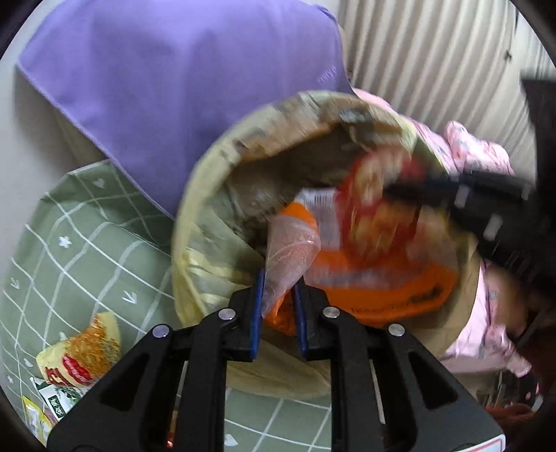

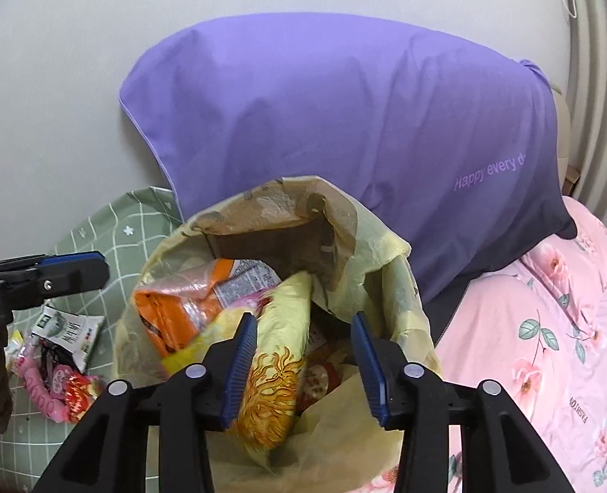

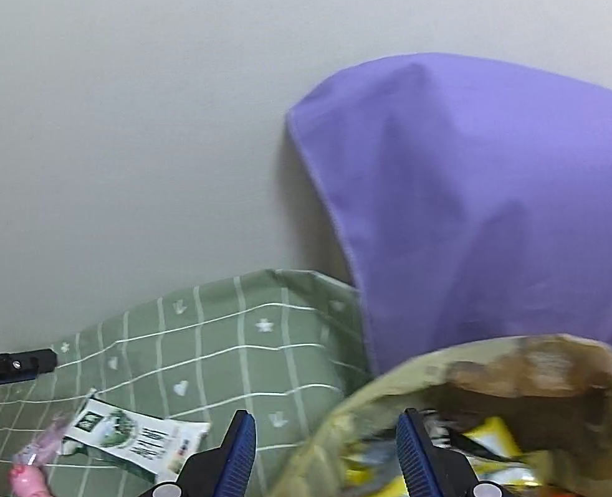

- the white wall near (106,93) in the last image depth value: 324 millimeters
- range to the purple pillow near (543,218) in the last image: 262 millimeters
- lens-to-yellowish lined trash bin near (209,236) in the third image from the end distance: 125 millimeters
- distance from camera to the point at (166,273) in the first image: 175 millimeters
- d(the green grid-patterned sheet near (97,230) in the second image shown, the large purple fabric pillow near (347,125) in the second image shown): 383 millimeters
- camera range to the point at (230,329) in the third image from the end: 73 millimeters
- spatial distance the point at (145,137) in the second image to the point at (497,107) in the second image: 592 millimeters
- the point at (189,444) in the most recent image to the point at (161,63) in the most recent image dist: 347 millimeters
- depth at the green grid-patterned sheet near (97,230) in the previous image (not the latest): 327 millimeters
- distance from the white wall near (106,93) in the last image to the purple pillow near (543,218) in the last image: 404 millimeters
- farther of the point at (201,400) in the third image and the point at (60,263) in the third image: the point at (60,263) in the third image
